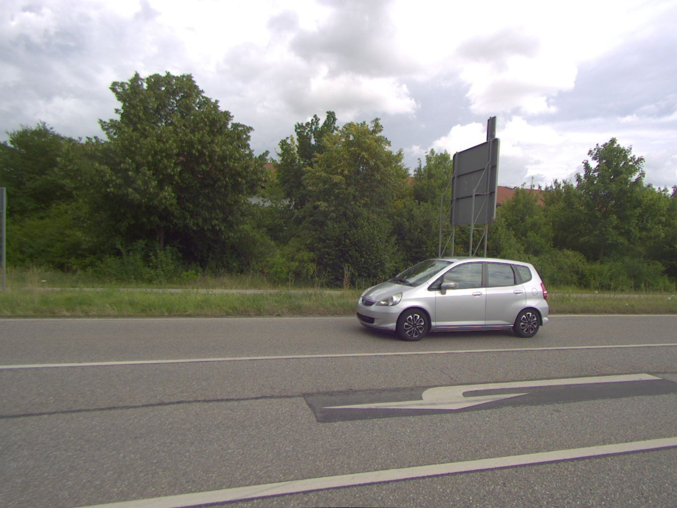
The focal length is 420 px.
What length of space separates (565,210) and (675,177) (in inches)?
323

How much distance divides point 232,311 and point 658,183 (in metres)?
29.2

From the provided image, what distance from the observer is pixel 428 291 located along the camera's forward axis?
25.1 feet

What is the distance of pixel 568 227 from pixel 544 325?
19.4 m

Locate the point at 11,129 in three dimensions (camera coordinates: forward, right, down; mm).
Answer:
(21429, -16334, -5955)

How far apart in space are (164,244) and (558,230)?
2473cm

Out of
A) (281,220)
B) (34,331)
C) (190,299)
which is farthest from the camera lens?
(281,220)

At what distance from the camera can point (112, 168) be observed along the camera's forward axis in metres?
15.8

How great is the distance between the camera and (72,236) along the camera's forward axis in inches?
691

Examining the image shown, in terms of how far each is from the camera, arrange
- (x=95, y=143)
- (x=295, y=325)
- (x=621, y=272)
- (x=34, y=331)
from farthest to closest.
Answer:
1. (x=621, y=272)
2. (x=95, y=143)
3. (x=295, y=325)
4. (x=34, y=331)

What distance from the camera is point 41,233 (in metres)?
18.4

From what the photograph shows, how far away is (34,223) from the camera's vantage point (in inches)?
795

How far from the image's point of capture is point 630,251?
1013 inches

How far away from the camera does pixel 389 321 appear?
28.2 feet

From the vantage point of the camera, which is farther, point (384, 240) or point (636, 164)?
point (636, 164)

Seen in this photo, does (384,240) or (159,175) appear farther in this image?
(384,240)

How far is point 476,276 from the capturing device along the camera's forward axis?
8.92 meters

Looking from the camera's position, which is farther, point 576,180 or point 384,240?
point 576,180

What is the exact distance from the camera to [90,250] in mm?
17560

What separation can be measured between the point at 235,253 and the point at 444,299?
1515 cm

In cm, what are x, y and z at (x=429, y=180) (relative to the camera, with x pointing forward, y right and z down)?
(2311, 509, -390)

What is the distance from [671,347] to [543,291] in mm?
2217

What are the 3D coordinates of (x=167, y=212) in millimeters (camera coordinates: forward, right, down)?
(17037, -6873, -1589)
